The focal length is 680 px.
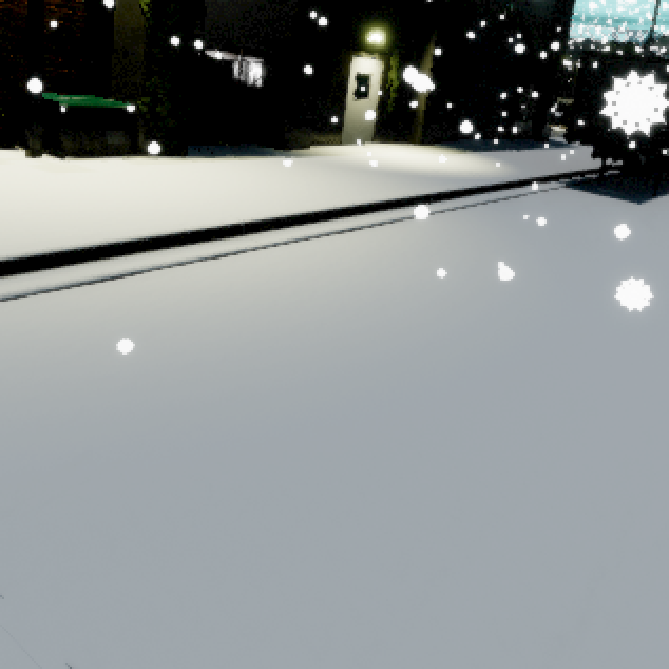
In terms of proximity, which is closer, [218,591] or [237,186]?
[218,591]

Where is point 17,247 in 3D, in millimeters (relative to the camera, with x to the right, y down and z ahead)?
(-3102, -903, 6837)

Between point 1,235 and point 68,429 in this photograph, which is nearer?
point 68,429

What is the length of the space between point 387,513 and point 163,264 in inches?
178

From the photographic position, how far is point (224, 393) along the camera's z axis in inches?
208

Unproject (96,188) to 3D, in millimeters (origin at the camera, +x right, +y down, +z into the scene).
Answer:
(-3399, -2141, 9720)

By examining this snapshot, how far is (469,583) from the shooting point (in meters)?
3.74

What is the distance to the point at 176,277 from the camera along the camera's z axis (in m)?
7.48

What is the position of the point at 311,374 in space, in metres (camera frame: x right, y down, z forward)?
(-0.17, 0.29, 5.72)

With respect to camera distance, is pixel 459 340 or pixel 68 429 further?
pixel 459 340

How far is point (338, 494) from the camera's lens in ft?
14.1

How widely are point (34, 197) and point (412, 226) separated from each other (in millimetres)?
5631

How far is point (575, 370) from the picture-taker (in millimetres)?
6392

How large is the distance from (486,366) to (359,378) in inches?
50.8

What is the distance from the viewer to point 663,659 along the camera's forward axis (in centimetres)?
340

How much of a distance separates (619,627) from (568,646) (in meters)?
0.34

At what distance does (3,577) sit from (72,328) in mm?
2912

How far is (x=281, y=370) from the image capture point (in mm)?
5740

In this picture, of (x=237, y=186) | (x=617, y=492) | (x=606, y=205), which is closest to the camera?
(x=617, y=492)

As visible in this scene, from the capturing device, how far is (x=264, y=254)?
8651mm

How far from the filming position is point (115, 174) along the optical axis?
10.8 meters

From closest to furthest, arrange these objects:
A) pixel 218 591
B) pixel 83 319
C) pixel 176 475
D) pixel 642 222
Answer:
pixel 218 591, pixel 176 475, pixel 83 319, pixel 642 222

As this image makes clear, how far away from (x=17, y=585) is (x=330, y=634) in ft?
4.75
